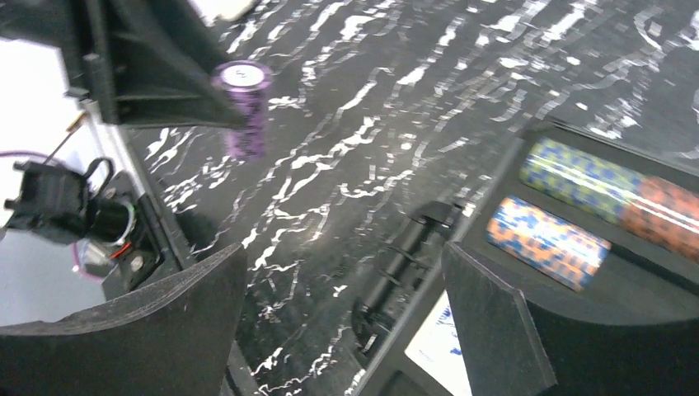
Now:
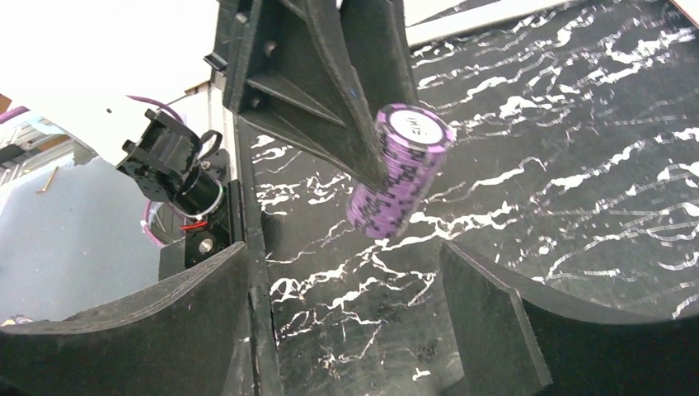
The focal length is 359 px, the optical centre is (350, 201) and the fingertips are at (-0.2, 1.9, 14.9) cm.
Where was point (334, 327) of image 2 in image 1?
[263, 284]
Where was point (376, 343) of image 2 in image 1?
[299, 281]
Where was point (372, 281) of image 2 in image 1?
[281, 232]
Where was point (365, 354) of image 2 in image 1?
[294, 293]
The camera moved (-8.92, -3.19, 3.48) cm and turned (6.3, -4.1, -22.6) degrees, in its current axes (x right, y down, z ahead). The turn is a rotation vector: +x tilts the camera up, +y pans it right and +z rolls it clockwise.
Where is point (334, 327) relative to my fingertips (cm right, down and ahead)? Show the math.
Same point in image 1: (263, 284)
Lens distortion: small
With the camera's turn undone = (263, 284) rotated by (-6.3, 4.1, 22.6) degrees = (254, 288)
Shift in x = 254 - 334 = -80 px
Pixels from centre = 254 - 350 = -96 px
Depth = (focal length * move right - pixels from centre * move ahead) / shift = (359 * (-8.92) - (-96) * 3.48) / (-80) = (-3202.28 - (-334.08)) / (-80) = -2868.2 / (-80) = 35.9 cm
Right of the camera = (x - centre x) * depth / focal length = (334 - 350) * 35.9 / 359 = -1.6 cm
Down from the camera = (y - centre y) * depth / focal length = (327 - 201) * 35.9 / 359 = 12.6 cm
Offset = (right, down, depth) - fingertips = (-1.6, 12.6, 35.9) - (-0.2, 1.9, 14.9) = (-1.4, 10.7, 21.0) cm
Between the fingers? no
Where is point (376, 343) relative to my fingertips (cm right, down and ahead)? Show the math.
Same point in image 1: (299, 281)
Lens distortion: small
With the camera's turn undone = (299, 281) rotated by (-6.3, 4.1, 22.6) degrees = (288, 300)
Shift in x = 288 - 376 = -88 px
Pixels from centre = 288 - 350 = -62 px
Depth = (focal length * move right - pixels from centre * move ahead) / shift = (359 * (-8.92) - (-62) * 3.48) / (-88) = (-3202.28 - (-215.76)) / (-88) = -2986.52 / (-88) = 33.9 cm
Right of the camera = (x - centre x) * depth / focal length = (376 - 350) * 33.9 / 359 = 2.5 cm
Down from the camera = (y - centre y) * depth / focal length = (343 - 201) * 33.9 / 359 = 13.4 cm
Offset = (right, down, depth) - fingertips = (2.5, 13.4, 33.9) - (-0.2, 1.9, 14.9) = (2.7, 11.5, 19.0) cm
Between the fingers? no
